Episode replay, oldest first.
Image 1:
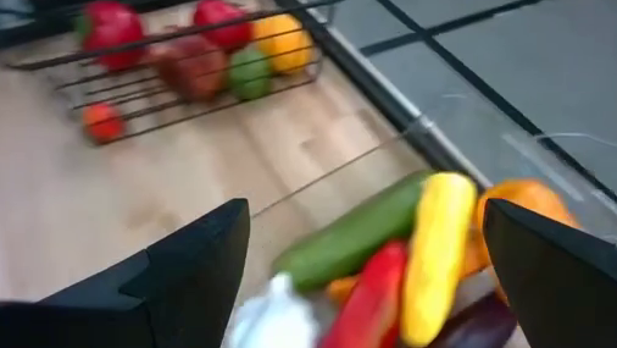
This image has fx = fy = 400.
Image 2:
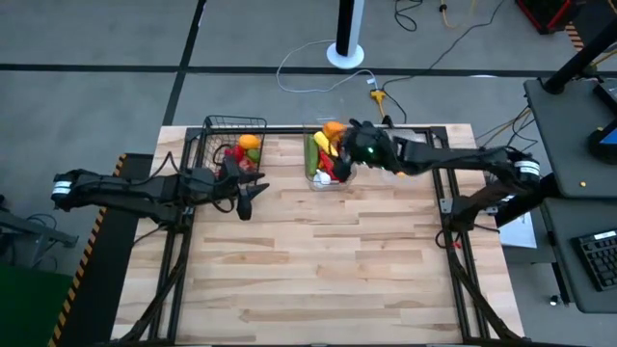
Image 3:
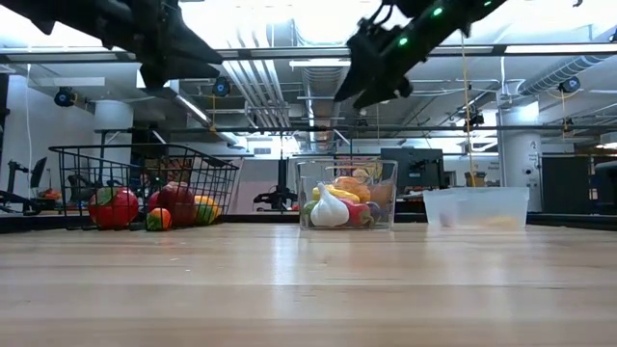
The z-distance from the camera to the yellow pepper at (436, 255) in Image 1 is 0.263 m.
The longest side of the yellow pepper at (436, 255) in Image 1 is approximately 0.120 m.
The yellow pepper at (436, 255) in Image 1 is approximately 0.037 m in width.
